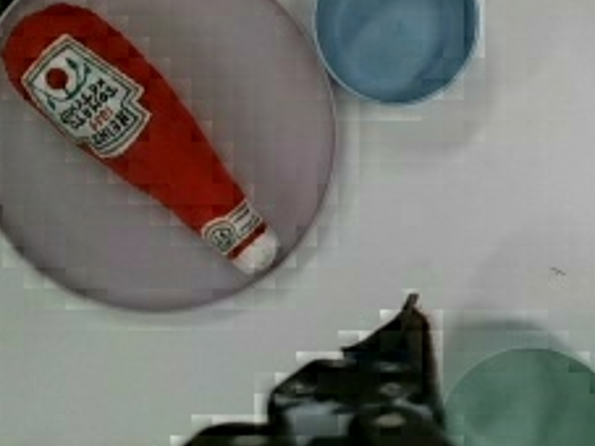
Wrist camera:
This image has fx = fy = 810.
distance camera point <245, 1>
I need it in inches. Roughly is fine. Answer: Approximately 20 inches.
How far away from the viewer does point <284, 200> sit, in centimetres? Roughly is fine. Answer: Approximately 51 centimetres.
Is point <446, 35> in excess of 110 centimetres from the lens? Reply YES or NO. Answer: NO.
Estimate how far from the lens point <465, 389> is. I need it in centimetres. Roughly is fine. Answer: Approximately 51 centimetres.
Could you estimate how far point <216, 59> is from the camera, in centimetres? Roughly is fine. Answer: Approximately 51 centimetres.
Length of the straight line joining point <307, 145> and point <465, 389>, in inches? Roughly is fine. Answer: Approximately 7 inches.
